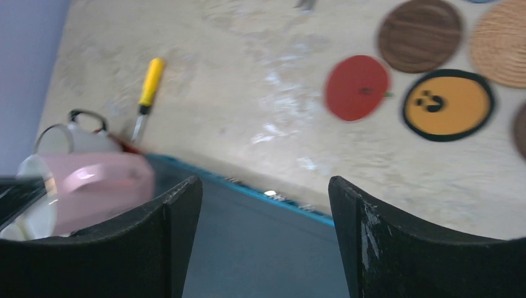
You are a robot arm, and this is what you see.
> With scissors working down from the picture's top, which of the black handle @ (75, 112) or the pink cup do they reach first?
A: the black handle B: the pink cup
A: the black handle
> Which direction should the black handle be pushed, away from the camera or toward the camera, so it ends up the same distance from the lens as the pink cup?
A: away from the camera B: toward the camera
B: toward the camera
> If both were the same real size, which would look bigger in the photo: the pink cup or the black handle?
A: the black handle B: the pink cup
B: the pink cup
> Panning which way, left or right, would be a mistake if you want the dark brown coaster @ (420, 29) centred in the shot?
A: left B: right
A: left
